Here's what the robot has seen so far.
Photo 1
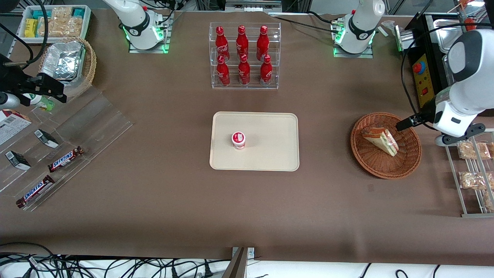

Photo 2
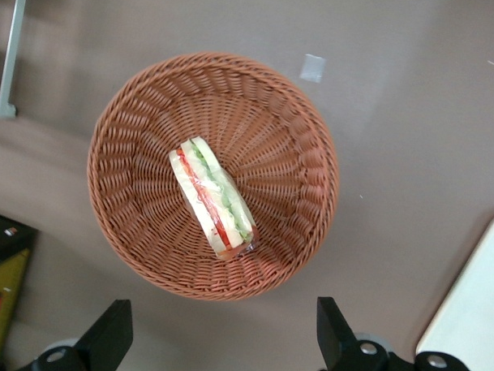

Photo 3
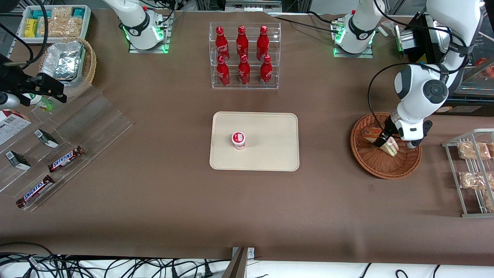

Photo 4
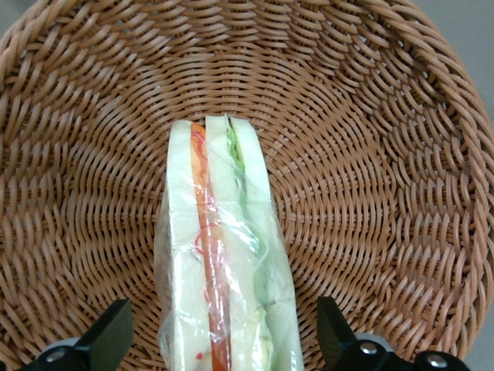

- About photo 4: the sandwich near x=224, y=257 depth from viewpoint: 12.8 cm.
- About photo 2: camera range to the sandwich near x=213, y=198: 33.3 cm.
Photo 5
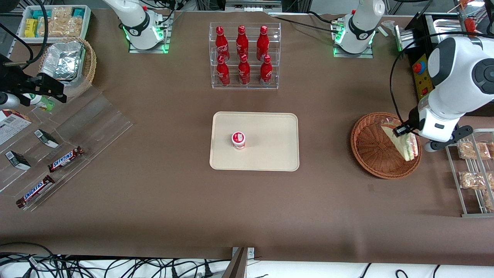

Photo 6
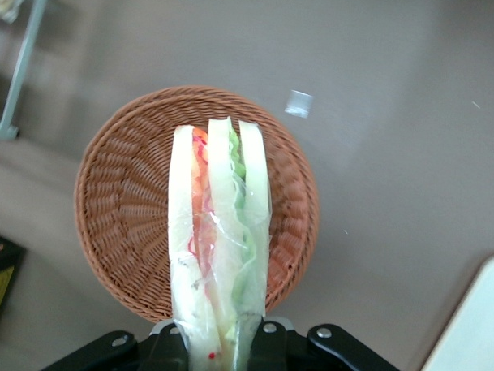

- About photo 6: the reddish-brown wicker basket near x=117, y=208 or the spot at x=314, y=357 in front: The spot at x=314, y=357.
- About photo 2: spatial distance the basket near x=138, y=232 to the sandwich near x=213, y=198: 14.0 cm.
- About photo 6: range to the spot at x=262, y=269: 12.8 cm.
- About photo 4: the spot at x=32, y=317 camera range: 18.0 cm.
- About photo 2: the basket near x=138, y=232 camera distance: 41.0 cm.
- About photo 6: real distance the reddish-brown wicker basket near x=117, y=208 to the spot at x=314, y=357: 38.0 cm.
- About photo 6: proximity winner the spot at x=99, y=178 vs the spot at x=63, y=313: The spot at x=99, y=178.
